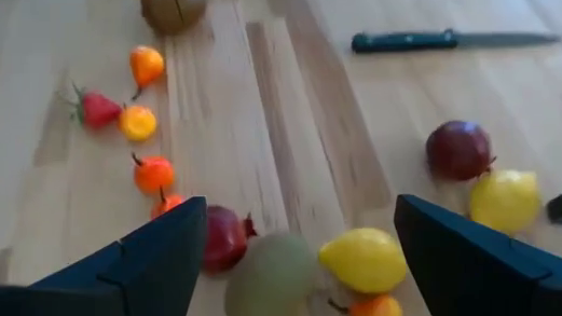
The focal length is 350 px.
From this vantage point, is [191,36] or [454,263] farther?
[191,36]

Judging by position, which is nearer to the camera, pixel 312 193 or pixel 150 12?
pixel 312 193

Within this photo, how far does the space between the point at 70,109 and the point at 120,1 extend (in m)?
0.153

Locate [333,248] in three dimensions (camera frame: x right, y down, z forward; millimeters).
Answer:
(37, 63, 248)

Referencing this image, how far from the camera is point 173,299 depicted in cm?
7.9

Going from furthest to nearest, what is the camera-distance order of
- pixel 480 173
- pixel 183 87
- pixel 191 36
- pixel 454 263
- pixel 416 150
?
pixel 191 36, pixel 183 87, pixel 416 150, pixel 480 173, pixel 454 263

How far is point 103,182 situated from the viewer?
30.0cm

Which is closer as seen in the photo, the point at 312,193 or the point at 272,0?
the point at 312,193

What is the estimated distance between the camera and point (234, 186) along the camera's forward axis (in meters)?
0.297

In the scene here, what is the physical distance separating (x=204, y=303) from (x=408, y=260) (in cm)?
19.9

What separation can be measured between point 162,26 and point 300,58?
14.8 centimetres

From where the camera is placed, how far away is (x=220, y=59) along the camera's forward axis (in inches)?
14.08

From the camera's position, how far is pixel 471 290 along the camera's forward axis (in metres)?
0.074

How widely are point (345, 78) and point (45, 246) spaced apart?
0.993 ft

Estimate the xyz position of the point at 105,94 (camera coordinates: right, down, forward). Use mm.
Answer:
(-175, -63, 341)

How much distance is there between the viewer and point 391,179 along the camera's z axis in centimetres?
29.8

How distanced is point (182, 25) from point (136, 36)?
0.057 m

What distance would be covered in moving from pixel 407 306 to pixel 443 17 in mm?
300

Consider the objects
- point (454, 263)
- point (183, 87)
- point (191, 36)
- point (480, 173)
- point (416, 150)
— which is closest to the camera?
point (454, 263)

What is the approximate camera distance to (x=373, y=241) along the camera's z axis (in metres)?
0.242

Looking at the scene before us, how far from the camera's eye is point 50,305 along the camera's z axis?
41 mm

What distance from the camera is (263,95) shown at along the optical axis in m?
0.337

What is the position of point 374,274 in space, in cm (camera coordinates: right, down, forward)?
(6.2, 7.6, 23.2)
